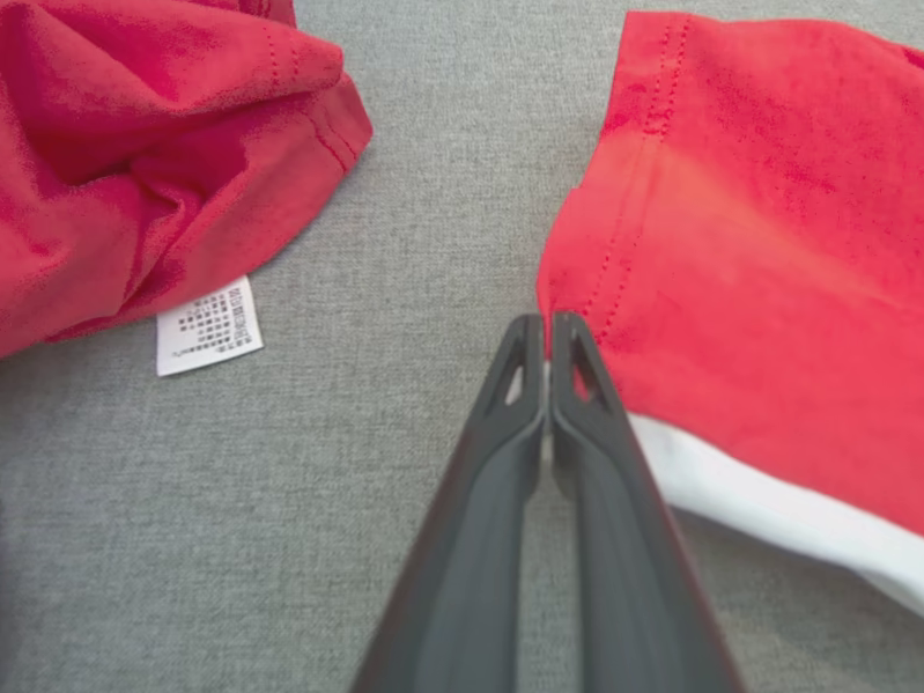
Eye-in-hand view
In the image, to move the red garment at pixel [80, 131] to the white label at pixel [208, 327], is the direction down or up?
Down
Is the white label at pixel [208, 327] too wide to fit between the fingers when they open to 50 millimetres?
Nope
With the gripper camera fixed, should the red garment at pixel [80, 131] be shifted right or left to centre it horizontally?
Right
